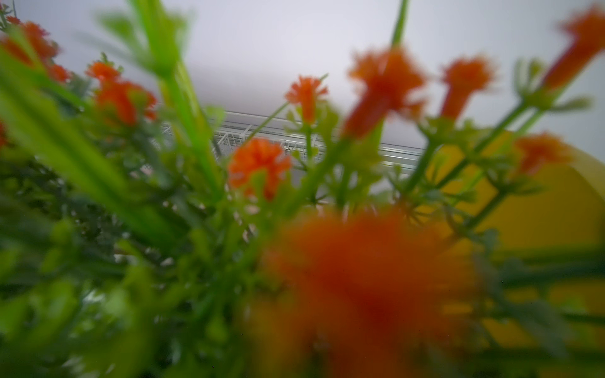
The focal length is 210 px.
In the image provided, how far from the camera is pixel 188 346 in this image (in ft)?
0.218

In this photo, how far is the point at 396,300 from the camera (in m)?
0.057

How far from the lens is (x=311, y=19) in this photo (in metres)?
0.364

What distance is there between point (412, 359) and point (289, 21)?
1.459 feet

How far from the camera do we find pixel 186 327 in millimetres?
67

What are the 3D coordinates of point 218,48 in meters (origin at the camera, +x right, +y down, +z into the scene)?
(-0.171, -0.252, 0.424)

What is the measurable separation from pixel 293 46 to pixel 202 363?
1.431ft

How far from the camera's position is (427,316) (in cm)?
5.7

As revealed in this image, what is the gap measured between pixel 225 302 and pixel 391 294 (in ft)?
0.172

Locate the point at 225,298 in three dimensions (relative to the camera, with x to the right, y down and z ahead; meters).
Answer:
(-0.026, 0.036, 0.071)

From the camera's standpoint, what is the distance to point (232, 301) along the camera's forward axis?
0.231 feet

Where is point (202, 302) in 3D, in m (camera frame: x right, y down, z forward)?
(-0.033, 0.036, 0.069)

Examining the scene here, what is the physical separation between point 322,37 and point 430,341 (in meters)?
0.426

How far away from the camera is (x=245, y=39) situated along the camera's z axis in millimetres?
404

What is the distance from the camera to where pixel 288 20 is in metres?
0.371

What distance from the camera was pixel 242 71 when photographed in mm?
437
